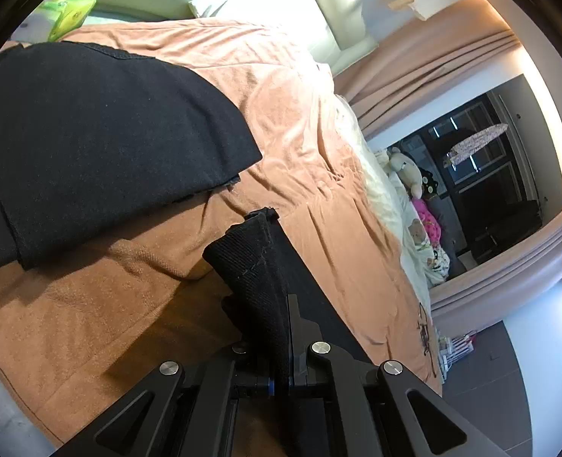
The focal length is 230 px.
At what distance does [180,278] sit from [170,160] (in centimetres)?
9.8

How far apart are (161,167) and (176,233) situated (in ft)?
0.20

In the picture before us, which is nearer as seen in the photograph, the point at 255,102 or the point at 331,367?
the point at 331,367

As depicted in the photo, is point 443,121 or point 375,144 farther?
point 443,121

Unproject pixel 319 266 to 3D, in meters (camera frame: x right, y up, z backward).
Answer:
(0.064, -0.063, -0.381)

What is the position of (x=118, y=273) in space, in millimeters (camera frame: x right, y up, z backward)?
(-111, -29, -129)

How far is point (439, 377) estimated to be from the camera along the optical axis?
803 mm

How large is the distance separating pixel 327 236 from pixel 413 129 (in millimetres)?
1393

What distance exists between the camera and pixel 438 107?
1.16 meters

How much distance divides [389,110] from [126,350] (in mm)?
1639

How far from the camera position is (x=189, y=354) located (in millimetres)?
145

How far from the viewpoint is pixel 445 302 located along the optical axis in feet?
4.72

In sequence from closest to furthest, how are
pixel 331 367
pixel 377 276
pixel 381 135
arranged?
pixel 331 367
pixel 377 276
pixel 381 135

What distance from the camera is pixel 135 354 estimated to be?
0.369 feet

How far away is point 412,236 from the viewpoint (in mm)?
1500

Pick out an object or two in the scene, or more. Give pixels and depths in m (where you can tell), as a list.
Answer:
- green packet (69, 13)
- orange blanket (314, 136): 0.605 m
- dark window (495, 174)
- black pants (98, 143): 0.115 m

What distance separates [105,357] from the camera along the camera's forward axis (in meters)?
0.09

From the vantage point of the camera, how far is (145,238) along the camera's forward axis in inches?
6.32
